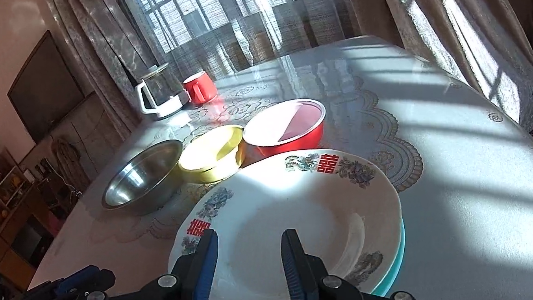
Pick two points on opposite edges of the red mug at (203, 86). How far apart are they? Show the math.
Actual span ≈ 8.7 cm
Opposite edges: (188, 94), (213, 82)
Span in the image = √((213 − 188)² + (94 − 82)²) = 28 px
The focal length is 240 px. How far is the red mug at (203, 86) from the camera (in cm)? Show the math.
Depth = focal length × actual span ÷ span in the image = 240 × 8.7 ÷ 28 = 74.6 cm
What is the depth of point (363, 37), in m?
0.732
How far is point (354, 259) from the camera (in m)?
0.158
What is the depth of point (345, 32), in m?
0.961
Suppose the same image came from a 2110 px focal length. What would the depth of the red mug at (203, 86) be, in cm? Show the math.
Depth = focal length × actual span ÷ span in the image = 2110 × 8.7 ÷ 28 = 655.6 cm
